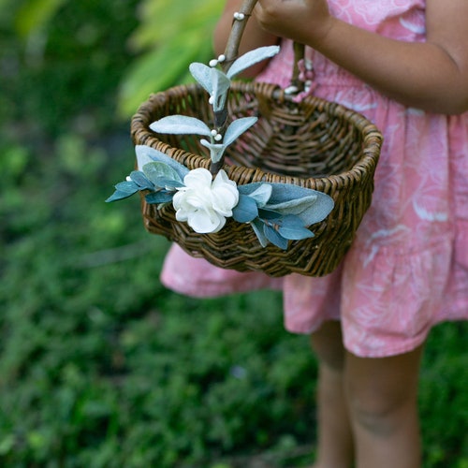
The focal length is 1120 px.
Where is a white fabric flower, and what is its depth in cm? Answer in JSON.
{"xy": [205, 200], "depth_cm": 93.1}
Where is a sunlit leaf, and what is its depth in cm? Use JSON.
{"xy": [181, 125], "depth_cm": 97.1}
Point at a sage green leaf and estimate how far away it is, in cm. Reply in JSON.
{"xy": [300, 202], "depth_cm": 94.2}
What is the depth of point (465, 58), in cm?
106.7
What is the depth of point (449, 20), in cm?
106.5
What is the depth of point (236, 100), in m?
1.217
